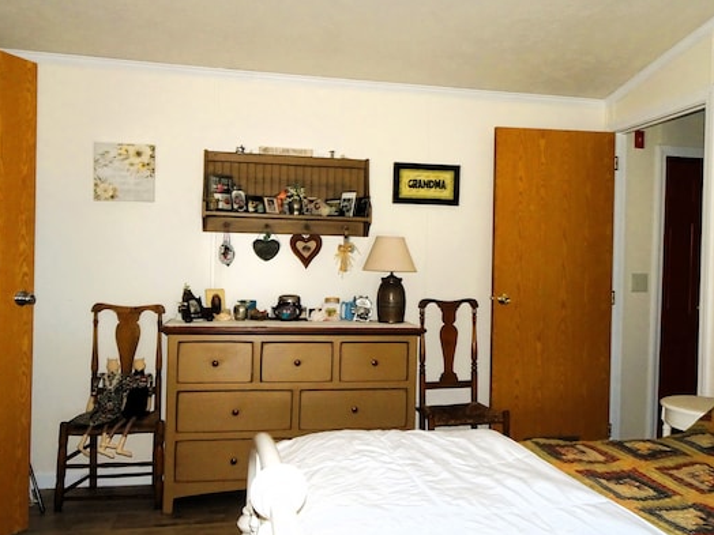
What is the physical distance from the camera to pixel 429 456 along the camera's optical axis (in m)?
1.48

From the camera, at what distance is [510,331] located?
3391 millimetres

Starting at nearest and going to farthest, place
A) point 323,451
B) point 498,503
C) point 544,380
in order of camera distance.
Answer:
1. point 498,503
2. point 323,451
3. point 544,380

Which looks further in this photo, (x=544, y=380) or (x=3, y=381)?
(x=544, y=380)

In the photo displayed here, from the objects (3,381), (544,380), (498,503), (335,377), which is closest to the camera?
(498,503)

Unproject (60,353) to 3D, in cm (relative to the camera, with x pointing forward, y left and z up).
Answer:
(315, 164, -48)

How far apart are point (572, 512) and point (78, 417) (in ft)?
8.34

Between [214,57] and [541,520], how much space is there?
2835 millimetres

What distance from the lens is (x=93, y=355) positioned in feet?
10.1

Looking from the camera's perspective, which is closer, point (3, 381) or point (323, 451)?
point (323, 451)

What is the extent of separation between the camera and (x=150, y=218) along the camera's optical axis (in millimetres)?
3206

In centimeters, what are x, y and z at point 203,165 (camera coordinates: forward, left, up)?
(323, 88, 59)

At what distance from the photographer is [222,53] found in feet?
10.00

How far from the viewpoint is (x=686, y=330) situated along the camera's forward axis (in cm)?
383

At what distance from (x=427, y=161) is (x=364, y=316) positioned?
1046 millimetres

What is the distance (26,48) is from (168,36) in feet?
2.69

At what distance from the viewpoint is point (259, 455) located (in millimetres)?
1217

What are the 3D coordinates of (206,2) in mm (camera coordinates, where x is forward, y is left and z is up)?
(2583, 689, 1217)

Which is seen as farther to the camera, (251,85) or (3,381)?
(251,85)

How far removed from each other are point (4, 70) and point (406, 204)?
2134 mm

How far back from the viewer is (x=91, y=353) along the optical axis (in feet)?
10.3

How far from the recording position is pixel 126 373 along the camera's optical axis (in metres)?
3.10

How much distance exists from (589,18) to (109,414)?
3.07 m
